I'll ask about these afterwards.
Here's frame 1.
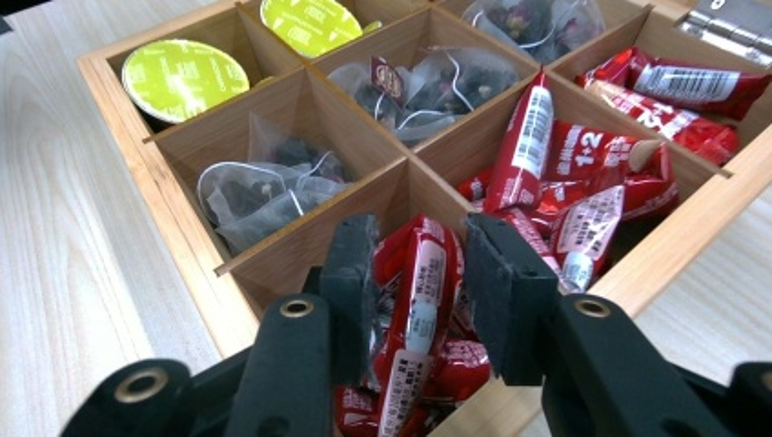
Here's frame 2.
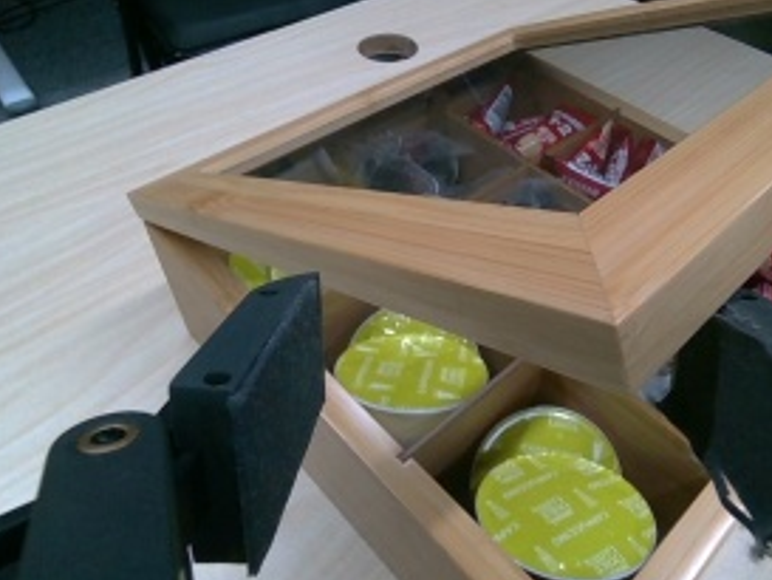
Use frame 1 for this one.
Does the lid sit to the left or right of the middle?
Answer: Left.
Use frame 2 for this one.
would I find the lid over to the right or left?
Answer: Right.
